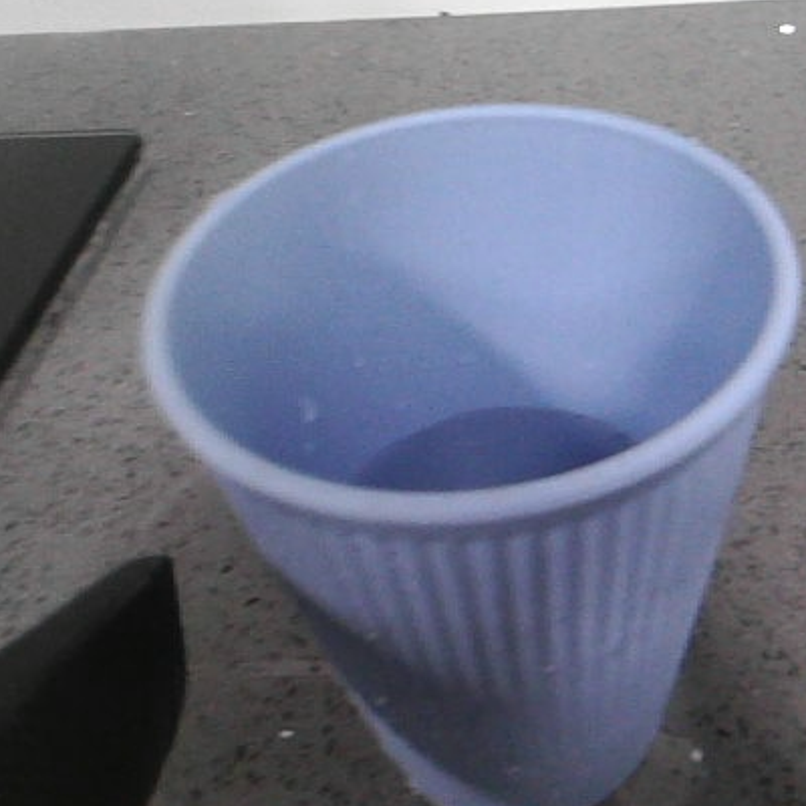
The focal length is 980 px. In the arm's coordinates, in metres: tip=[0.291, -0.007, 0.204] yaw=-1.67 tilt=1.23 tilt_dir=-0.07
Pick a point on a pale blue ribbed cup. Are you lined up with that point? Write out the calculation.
Pale blue ribbed cup: at (466, 349)
Going straight down, the gripper lands at: (553, 621)
Offset right in the picture: about -0.015 m
Offset up in the picture: about 0.063 m
Picture right, in the arm's axes = (cos(yaw), sin(yaw)) = (cos(-1.67), sin(-1.67)) = (-0.099, -0.995)
Picture up, in the arm's axes = (-sin(yaw), cos(yaw)) = (0.995, -0.099)
Move = offset right * picture right + offset up * picture up = -0.015 * (-0.099, -0.995) + 0.063 * (0.995, -0.099) = (0.064, 0.009) m
Target = tip + move = (0.291, -0.007) + (0.064, 0.009) = (0.355, 0.002) m
Length of the move = sqrt(0.064^2 + 0.009^2) = 0.065 m
Lined up (within 0.02 m)? 0.065 >= 0.02, so no
